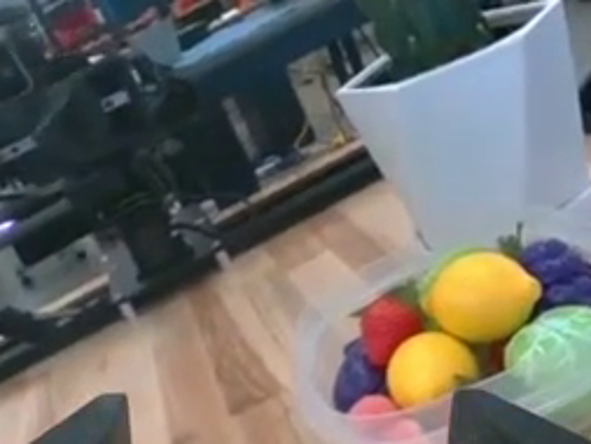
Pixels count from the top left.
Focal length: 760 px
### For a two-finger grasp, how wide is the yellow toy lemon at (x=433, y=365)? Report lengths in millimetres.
40 mm

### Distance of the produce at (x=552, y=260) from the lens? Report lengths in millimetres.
374 mm

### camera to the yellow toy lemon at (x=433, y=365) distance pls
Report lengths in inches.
13.9 in

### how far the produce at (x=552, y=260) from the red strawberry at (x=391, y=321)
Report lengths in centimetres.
8.4 cm

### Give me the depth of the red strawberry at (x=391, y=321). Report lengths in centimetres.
38.9 cm

